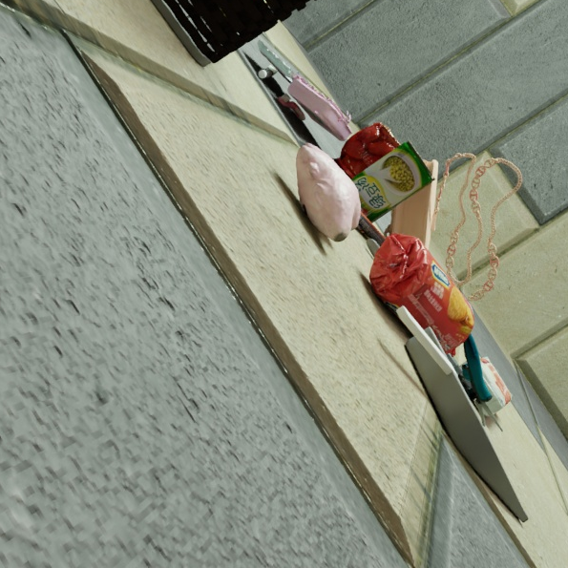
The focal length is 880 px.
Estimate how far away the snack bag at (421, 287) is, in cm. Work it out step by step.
Edge pixels: (376, 251), (472, 329)
Real span ≈ 13.6 cm
Span in pixels = √((472 − 376)² + (329 − 251)²) = 124 px
Distance from the camera = focal length × real span ÷ span in pixels = 880 × 13.6 ÷ 124 = 96.5 cm
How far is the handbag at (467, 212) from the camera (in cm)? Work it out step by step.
Edge pixels: (521, 170), (447, 270)
Real span ≈ 18.0 cm
Span in pixels = √((521 − 447)² + (270 − 170)²) = 124 px
Distance from the camera = focal length × real span ÷ span in pixels = 880 × 18.0 ÷ 124 = 127.7 cm
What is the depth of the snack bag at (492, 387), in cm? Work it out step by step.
Edge pixels: (487, 358), (485, 415)
Real span ≈ 8.0 cm
Span in pixels = √((487 − 485)² + (415 − 358)²) = 57 px
Distance from the camera = focal length × real span ÷ span in pixels = 880 × 8.0 ÷ 57 = 123.5 cm
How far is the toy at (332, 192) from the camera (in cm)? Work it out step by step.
Edge pixels: (295, 158), (356, 227)
Real span ≈ 8.7 cm
Span in pixels = √((356 − 295)² + (227 − 158)²) = 92 px
Distance from the camera = focal length × real span ÷ span in pixels = 880 × 8.7 ÷ 92 = 83.2 cm
